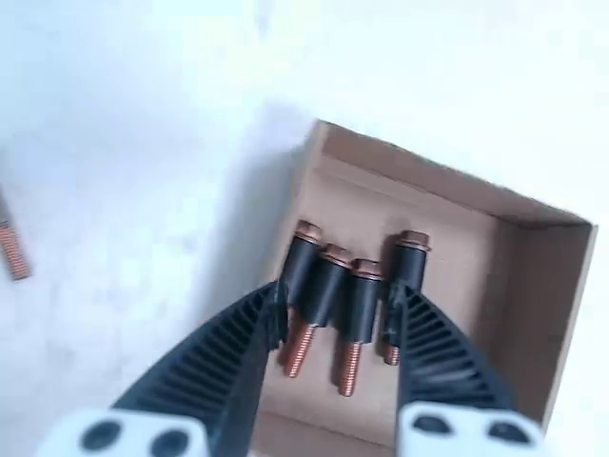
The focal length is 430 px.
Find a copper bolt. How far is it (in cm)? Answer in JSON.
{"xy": [303, 337], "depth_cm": 23.7}
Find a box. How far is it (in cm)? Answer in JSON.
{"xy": [508, 261], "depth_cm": 27.1}
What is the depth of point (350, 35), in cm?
26.0
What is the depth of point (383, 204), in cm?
25.7
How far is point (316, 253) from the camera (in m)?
0.23
